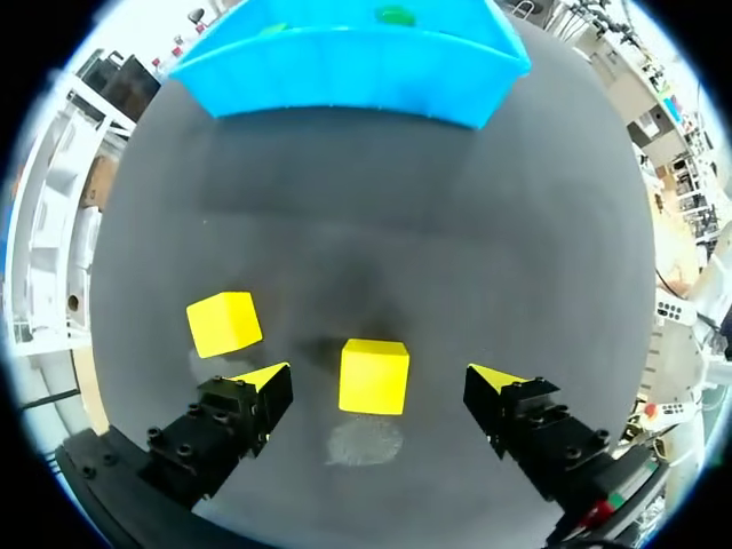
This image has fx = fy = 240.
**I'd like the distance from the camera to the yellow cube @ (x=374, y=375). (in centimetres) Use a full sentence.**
The range from the camera to the yellow cube @ (x=374, y=375) is 10.1 centimetres.

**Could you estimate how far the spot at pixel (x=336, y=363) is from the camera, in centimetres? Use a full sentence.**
The spot at pixel (x=336, y=363) appears at a camera distance of 13.1 centimetres.

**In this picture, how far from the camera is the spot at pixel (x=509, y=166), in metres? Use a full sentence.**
The spot at pixel (x=509, y=166) is at a depth of 0.140 metres.

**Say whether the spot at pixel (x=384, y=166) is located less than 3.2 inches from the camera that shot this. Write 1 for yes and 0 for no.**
0

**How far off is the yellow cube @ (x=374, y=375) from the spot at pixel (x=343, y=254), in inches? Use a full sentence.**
Going straight from the spot at pixel (x=343, y=254) to the yellow cube @ (x=374, y=375) covers 2.7 inches.

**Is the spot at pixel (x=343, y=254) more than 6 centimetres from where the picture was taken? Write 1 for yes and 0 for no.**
1

